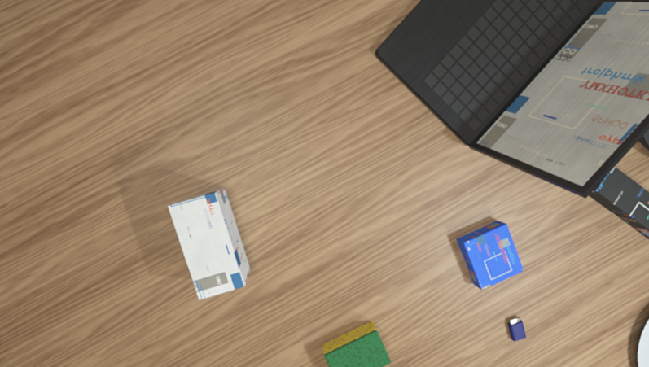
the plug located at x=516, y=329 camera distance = 0.643 m
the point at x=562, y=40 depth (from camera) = 0.607 m
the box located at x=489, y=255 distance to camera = 0.609 m
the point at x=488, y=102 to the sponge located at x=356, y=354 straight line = 0.433 m
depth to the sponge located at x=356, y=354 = 0.595 m
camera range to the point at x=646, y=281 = 0.670 m
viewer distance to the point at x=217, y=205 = 0.517 m
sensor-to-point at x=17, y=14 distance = 0.546 m
